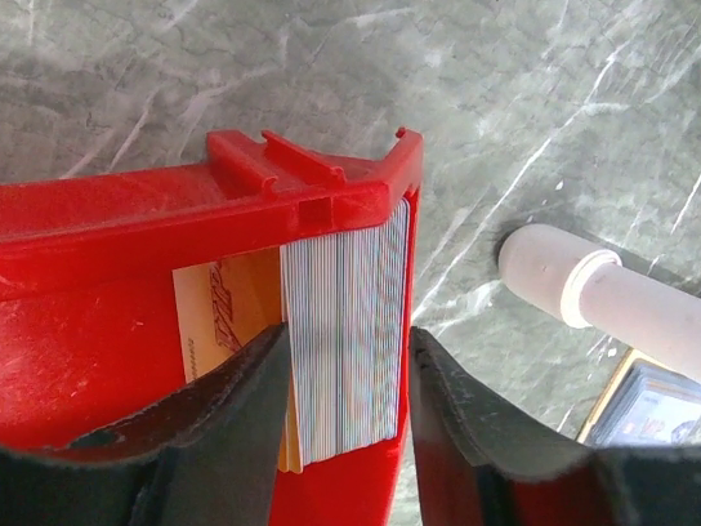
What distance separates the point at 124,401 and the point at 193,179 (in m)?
0.084

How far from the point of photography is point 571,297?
0.207m

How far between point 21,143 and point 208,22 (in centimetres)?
6.2

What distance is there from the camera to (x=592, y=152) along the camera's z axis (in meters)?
0.254

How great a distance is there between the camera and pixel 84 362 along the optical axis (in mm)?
180

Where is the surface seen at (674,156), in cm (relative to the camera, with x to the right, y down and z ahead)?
(16.8, -5.5, 28.1)

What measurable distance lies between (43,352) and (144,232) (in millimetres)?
98

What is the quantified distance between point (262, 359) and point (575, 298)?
13.9 centimetres

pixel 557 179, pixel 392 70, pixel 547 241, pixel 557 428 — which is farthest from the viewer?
pixel 557 428

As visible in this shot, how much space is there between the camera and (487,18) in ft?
0.670

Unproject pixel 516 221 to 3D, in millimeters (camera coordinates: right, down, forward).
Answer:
(75, -19, 249)

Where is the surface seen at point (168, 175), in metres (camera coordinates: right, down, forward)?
(-0.053, -0.025, 0.165)

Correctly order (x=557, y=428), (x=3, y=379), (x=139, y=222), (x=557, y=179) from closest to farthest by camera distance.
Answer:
(x=139, y=222) → (x=3, y=379) → (x=557, y=179) → (x=557, y=428)

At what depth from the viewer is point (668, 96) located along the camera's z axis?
0.861 ft

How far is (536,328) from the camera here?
0.283 m

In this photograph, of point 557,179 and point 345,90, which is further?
point 557,179

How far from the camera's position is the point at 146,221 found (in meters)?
0.101

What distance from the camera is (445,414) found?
3.38 inches

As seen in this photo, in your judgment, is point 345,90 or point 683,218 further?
point 683,218

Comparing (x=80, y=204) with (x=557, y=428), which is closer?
(x=80, y=204)

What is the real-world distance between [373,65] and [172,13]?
0.067 meters

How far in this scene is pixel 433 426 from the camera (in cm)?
8.9

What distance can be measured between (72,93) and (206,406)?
11.0 centimetres
